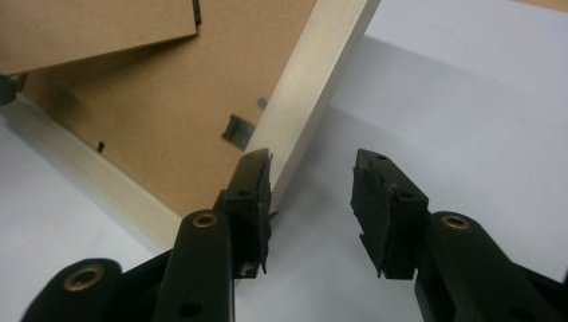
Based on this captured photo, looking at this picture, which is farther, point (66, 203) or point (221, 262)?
point (66, 203)

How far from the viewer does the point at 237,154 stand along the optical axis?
0.148 metres

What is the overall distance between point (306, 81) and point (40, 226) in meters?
0.206

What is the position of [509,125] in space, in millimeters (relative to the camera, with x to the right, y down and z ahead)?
(152, -24, 195)

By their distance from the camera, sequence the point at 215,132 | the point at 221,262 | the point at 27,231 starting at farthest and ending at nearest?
1. the point at 27,231
2. the point at 215,132
3. the point at 221,262

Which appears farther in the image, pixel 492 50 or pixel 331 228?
pixel 492 50

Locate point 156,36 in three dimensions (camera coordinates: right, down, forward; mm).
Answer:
(-70, -68, 160)

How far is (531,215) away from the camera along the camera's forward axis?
0.166m

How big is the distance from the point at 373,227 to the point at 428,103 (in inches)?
6.26

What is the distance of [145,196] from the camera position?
169 mm

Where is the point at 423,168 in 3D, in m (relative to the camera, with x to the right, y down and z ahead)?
(0.090, 0.005, 0.187)

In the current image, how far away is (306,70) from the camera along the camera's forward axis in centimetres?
11.8

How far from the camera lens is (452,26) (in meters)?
0.246

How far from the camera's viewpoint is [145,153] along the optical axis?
17.3 cm

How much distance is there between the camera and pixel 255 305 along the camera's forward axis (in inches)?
6.27

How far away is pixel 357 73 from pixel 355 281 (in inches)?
6.08

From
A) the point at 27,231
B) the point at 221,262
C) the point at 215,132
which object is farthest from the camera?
the point at 27,231

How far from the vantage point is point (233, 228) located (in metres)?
0.074

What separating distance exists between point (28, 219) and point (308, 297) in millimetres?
197

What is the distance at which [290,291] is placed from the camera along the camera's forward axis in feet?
0.527

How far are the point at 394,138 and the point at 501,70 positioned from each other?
10.5 centimetres

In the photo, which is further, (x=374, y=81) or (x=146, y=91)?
(x=374, y=81)

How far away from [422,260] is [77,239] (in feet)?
0.683
